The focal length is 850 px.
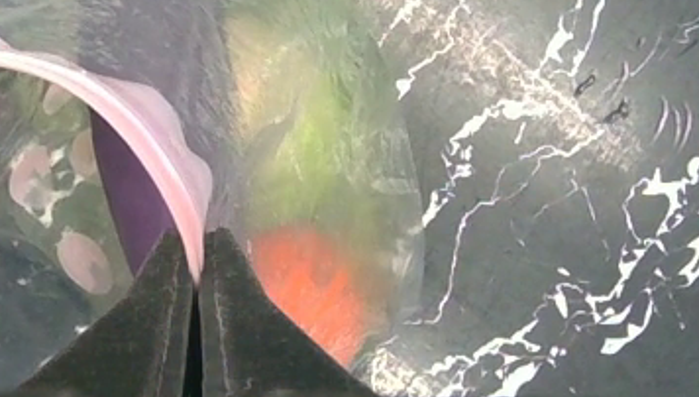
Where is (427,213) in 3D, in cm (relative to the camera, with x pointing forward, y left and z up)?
(45.6, -3.8, -0.7)

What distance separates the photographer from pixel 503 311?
0.463 m

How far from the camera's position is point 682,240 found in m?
0.461

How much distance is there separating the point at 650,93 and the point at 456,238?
0.395 ft

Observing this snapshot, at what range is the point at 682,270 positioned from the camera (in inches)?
18.23

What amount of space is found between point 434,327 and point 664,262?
0.389 ft

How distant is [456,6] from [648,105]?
10.7cm

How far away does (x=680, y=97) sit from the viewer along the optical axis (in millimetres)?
453

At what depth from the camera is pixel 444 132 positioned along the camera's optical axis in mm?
452

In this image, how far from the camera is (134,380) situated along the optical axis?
8.2cm

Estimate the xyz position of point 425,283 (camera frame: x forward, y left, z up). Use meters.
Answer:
(0.461, -0.037, -0.044)

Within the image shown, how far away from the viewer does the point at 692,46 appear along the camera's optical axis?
0.450 metres

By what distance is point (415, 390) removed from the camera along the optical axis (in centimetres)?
46.7
